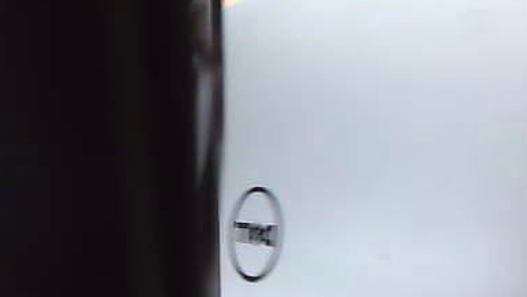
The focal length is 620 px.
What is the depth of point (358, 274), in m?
0.211
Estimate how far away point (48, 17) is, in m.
0.048
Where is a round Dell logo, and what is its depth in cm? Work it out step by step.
Position in the image: (255, 238)
Endpoints: (255, 187), (255, 281)
Size in pixels = 281 - 187 = 94 px
Physical size ≈ 3.9 cm
Depth = focal length · physical size / size in pixels = 620 · 3.9 / 94 = 25.7 cm
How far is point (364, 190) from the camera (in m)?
0.215
